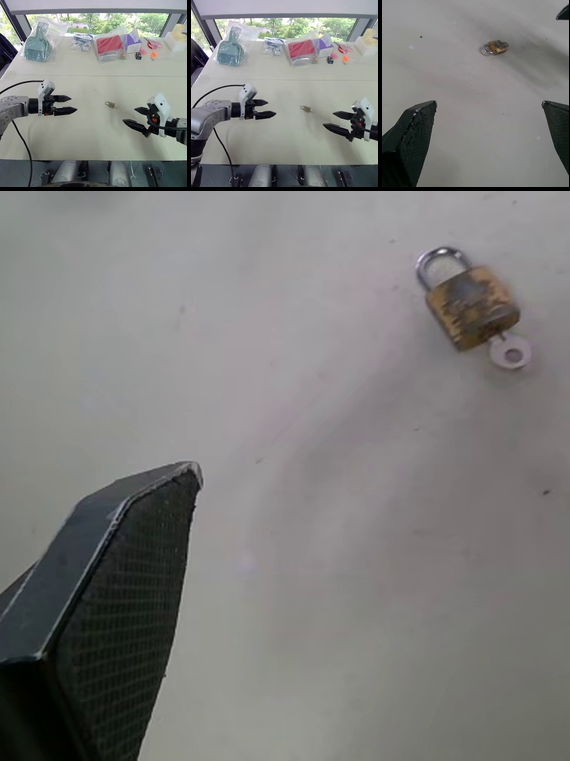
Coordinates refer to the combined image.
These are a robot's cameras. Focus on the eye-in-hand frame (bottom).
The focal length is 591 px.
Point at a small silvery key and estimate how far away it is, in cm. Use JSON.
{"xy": [508, 352], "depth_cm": 17.5}
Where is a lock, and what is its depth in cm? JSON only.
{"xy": [469, 304], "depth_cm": 18.2}
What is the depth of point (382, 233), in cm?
21.0
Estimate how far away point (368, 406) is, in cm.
18.1
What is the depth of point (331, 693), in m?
0.134
